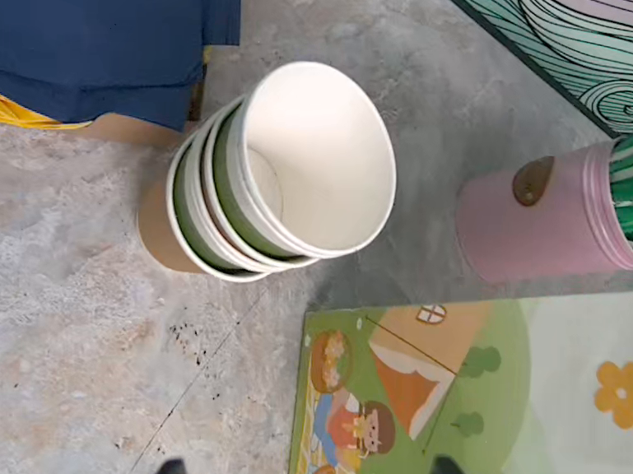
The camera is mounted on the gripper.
Query: Estimate the actual length of the pink straw cup at pixel (537, 216).
a. 15.1 centimetres
b. 32.4 centimetres
Result: a
